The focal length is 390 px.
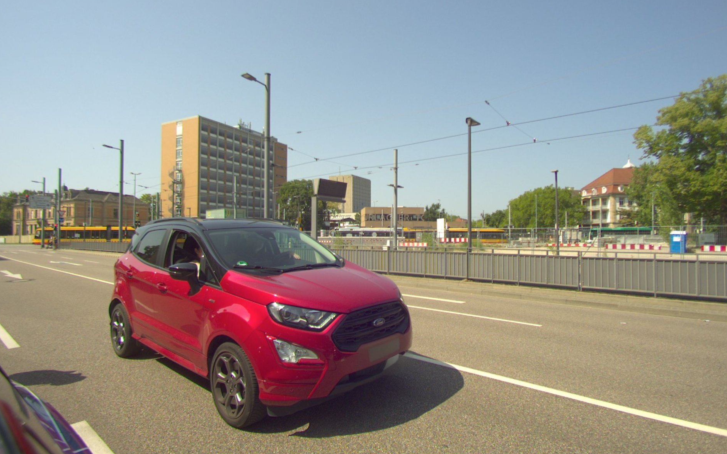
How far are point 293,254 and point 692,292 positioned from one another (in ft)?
27.6

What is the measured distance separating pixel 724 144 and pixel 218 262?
59.7 metres

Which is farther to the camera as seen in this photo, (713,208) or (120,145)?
(713,208)

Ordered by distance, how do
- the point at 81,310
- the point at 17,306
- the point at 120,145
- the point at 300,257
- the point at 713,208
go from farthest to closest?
the point at 713,208 → the point at 120,145 → the point at 17,306 → the point at 81,310 → the point at 300,257

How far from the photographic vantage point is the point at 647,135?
5048 centimetres

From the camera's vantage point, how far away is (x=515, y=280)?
10267 millimetres

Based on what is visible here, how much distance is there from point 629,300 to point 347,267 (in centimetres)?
760

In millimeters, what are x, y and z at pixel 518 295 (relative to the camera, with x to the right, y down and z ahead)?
(3825, 1639, 9594)

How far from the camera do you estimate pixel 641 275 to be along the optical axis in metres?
8.53

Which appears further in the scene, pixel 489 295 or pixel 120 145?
pixel 120 145

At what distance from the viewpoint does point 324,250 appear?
435cm

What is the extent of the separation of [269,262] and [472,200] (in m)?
7.95

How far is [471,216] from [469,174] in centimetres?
119

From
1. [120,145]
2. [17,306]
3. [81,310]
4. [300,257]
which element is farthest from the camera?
[120,145]

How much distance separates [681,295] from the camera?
8186 mm

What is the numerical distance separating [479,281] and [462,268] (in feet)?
2.02

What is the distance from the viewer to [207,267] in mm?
4142

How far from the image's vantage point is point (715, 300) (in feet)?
25.9

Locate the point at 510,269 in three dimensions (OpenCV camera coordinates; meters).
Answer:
(3.90, 1.10, 10.34)

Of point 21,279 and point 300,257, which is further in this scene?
point 21,279

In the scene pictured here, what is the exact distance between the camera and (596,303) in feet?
27.9

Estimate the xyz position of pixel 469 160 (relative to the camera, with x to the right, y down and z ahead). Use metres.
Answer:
(3.08, -1.87, 11.25)

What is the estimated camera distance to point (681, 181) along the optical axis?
153 feet
